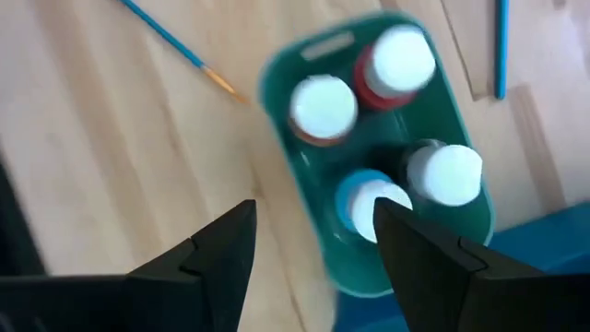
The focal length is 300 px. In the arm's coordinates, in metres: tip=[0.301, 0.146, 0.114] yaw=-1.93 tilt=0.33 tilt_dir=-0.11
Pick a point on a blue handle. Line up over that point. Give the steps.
Blue handle: at (504, 19)
Going straight down, the gripper lands at: (321, 181)
Gap right in the picture: about 0.136 m
Gap up in the picture: about 0.122 m
Picture right, in the arm's axes = (cos(yaw), sin(yaw)) = (cos(-1.93), sin(-1.93)) = (-0.352, -0.936)
Picture up, in the arm's axes = (-sin(yaw), cos(yaw)) = (0.936, -0.352)
Move = gap right * picture right + gap up * picture up = 0.136 * (-0.352, -0.936) + 0.122 * (0.936, -0.352) = (0.066, -0.170) m
Goal = tip + move = (0.301, 0.146) + (0.066, -0.170) = (0.367, -0.024) m
Distance to move = sqrt(0.066^2 + (-0.170)^2) = 0.182 m
Lined up before the move (within 0.02 m)? 0.182 >= 0.02, so no
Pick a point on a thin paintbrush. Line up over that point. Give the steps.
Thin paintbrush: at (197, 61)
Going straight down, the gripper lands at: (321, 181)
Gap right in the picture: about -0.095 m
Gap up in the picture: about 0.090 m
Picture right, in the arm's axes = (cos(yaw), sin(yaw)) = (cos(-1.93), sin(-1.93)) = (-0.352, -0.936)
Picture up, in the arm's axes = (-sin(yaw), cos(yaw)) = (0.936, -0.352)
Move = gap right * picture right + gap up * picture up = -0.095 * (-0.352, -0.936) + 0.090 * (0.936, -0.352) = (0.118, 0.057) m
Goal = tip + move = (0.301, 0.146) + (0.118, 0.057) = (0.419, 0.203) m
Distance to move = sqrt(0.118^2 + 0.057^2) = 0.131 m
Lined up before the move (within 0.02 m)? 0.131 >= 0.02, so no
